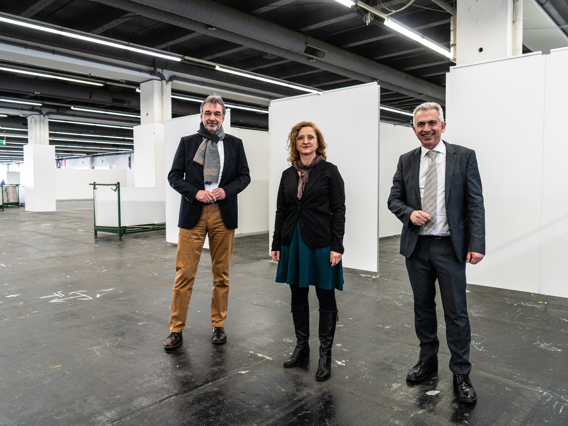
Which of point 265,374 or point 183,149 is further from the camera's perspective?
point 183,149

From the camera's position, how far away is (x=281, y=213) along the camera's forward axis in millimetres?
2589

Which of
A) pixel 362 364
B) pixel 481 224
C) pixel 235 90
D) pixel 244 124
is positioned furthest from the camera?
pixel 244 124

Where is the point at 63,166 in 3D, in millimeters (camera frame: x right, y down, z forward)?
(-22280, -4717, 42773)

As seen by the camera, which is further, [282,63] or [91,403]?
[282,63]

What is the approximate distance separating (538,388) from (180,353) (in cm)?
216

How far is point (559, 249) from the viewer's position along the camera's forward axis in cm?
360

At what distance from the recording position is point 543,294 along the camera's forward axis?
3733 mm

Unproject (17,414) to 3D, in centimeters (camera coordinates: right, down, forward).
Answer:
(-130, 99, 208)

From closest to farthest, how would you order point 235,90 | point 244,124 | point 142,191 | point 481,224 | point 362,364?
point 481,224
point 362,364
point 142,191
point 235,90
point 244,124

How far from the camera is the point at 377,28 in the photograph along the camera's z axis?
806 cm

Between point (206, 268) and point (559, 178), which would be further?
point (206, 268)

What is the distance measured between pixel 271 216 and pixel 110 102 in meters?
9.44

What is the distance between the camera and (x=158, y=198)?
9706 mm

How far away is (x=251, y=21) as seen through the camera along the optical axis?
274 inches

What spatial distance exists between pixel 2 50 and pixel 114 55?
81.4 inches

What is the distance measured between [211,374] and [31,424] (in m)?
0.91

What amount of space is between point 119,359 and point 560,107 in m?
3.98

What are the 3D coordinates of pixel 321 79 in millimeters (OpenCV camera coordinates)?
(1071, -3789, 11844)

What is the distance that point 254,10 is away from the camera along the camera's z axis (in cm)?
721

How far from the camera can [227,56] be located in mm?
10310

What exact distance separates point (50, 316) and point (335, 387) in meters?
2.67

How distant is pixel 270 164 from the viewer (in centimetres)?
589
